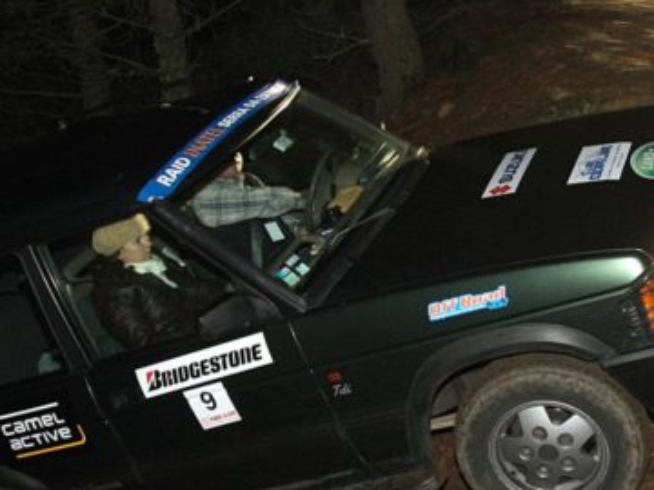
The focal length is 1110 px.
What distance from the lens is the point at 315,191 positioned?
17.3ft

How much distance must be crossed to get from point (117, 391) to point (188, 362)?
1.23 feet

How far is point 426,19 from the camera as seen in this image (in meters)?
12.3

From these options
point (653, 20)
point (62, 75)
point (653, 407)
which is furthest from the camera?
point (62, 75)

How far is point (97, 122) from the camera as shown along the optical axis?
6.10 m

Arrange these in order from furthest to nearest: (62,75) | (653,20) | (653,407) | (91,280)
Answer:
(62,75)
(653,20)
(91,280)
(653,407)

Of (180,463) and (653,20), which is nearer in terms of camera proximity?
(180,463)

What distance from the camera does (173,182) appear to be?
15.8 feet

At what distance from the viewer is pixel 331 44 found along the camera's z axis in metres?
12.6

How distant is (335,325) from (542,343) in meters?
0.84

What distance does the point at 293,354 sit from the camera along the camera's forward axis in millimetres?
4582

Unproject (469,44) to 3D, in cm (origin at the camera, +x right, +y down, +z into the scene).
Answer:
(141, -197, 1085)

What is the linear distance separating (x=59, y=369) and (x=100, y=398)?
0.84ft

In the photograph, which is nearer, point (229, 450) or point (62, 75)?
point (229, 450)

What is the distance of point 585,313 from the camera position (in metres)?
4.19

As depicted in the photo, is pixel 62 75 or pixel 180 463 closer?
pixel 180 463

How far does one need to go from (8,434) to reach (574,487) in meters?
2.54

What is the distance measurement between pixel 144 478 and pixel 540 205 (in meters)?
2.13

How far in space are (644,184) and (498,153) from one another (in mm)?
986

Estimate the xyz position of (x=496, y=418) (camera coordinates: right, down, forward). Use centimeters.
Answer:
(69, 70, 445)

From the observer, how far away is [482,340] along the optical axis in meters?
4.31

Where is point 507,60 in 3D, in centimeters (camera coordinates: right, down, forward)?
(166, -169, 1007)

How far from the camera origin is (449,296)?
4321 mm
